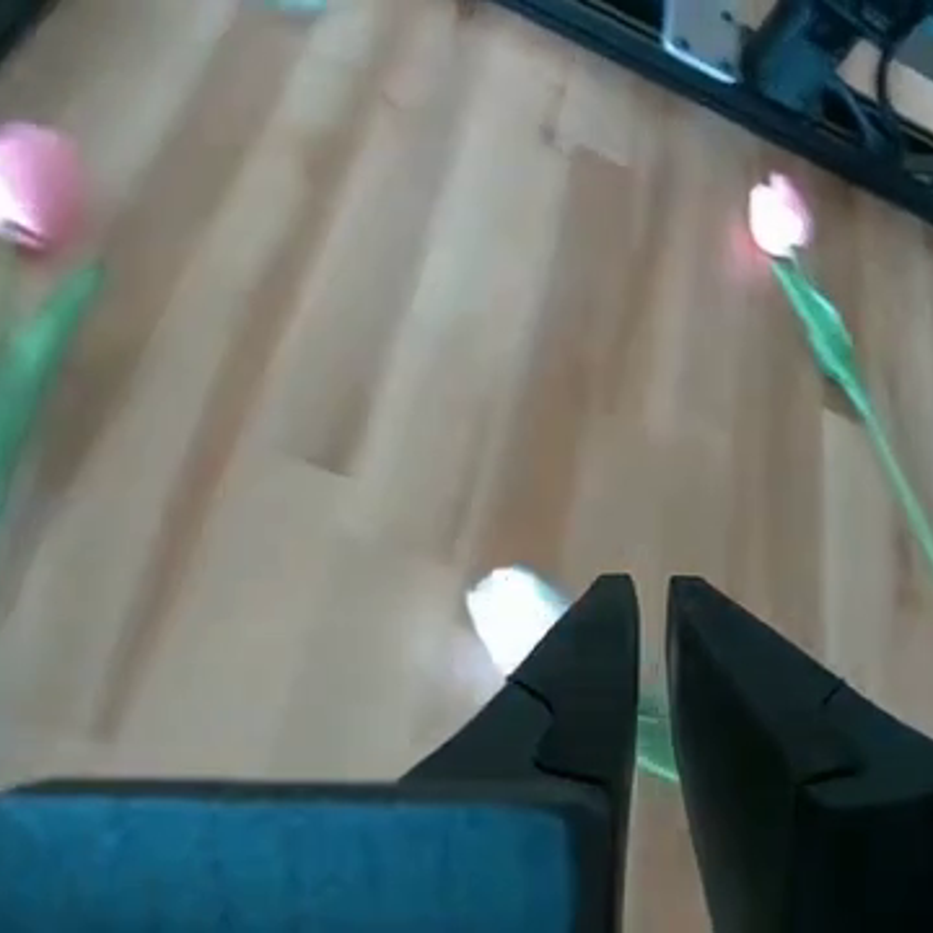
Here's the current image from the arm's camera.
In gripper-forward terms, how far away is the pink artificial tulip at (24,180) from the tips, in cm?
21.6 centimeters in the pointing direction.

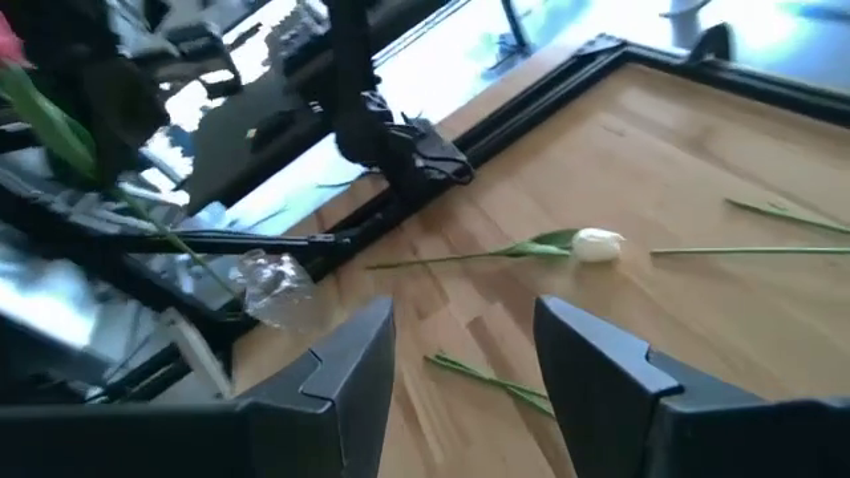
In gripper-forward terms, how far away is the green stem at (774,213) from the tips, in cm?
27.5 centimeters in the pointing direction.

